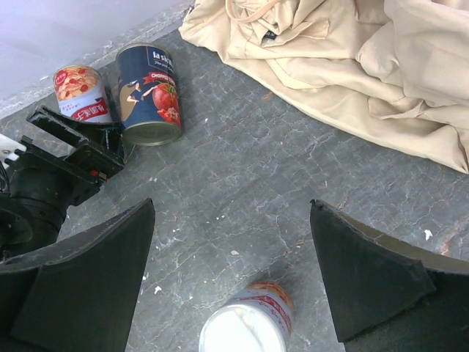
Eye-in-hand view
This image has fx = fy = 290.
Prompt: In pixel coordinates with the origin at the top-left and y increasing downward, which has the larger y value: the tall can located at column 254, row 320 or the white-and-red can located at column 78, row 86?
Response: The tall can.

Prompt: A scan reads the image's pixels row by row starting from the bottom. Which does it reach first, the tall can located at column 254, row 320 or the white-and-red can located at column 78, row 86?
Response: The tall can.

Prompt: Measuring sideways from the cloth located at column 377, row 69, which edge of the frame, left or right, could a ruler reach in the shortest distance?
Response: Right.

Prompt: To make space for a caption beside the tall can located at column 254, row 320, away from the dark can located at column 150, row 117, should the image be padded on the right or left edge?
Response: Right.

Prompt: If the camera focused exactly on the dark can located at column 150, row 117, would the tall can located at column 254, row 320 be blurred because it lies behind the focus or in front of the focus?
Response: In front of the focus.

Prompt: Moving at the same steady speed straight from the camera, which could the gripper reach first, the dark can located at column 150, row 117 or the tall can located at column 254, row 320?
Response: The tall can.

